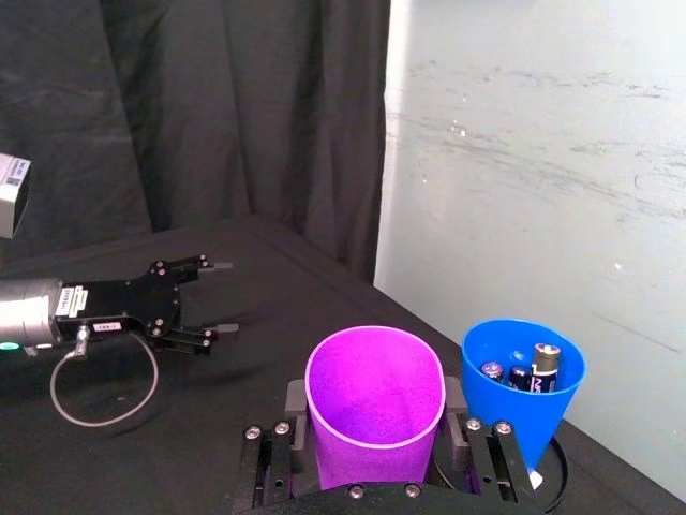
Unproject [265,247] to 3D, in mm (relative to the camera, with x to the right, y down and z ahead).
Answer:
(-139, -20, 766)

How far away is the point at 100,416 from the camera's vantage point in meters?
0.410

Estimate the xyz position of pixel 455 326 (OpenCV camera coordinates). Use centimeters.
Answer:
(25.6, 15.5, 95.8)

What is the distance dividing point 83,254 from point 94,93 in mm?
270

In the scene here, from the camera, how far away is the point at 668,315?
590 mm

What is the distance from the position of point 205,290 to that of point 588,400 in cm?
67.1

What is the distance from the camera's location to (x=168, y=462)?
14.47 inches

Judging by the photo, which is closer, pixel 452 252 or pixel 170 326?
pixel 170 326

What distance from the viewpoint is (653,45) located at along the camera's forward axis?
52.8cm

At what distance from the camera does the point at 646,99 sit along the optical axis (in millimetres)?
547

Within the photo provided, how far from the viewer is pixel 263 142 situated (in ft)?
2.809

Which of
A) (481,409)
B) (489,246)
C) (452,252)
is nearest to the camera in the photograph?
(481,409)

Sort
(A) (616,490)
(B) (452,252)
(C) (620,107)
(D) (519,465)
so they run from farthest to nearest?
(B) (452,252), (C) (620,107), (A) (616,490), (D) (519,465)

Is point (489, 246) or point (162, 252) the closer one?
point (162, 252)

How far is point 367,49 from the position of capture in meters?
0.845

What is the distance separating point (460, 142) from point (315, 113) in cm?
30.3

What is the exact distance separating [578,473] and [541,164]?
485 millimetres

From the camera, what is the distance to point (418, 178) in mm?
929

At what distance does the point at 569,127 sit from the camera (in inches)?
25.03

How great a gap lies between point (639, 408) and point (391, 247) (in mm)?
599

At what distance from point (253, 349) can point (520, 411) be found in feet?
1.178

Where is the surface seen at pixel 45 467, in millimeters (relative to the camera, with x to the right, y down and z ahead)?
(-256, 181, 362)
